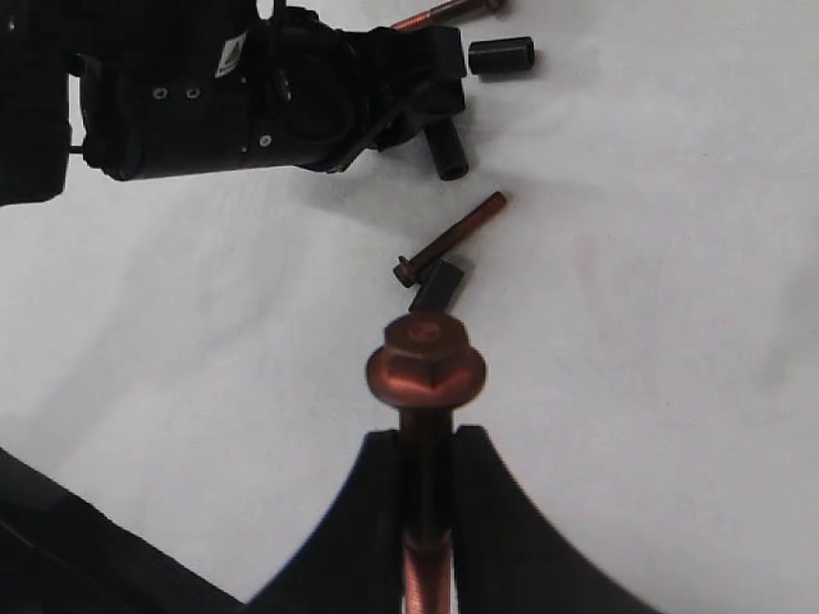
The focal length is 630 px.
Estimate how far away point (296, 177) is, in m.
0.388
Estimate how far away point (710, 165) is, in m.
0.291
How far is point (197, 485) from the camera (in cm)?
38.4
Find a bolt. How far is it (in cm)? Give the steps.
Pixel: (407, 271)
Opposite edges: (398, 279), (499, 192)
Apparent size = √((499 − 398)² + (279 − 192)²) = 133 px
Actual size ≈ 6.9 cm
Depth = focal length × actual size / apparent size = 630 × 6.9 / 133 = 32.7 cm
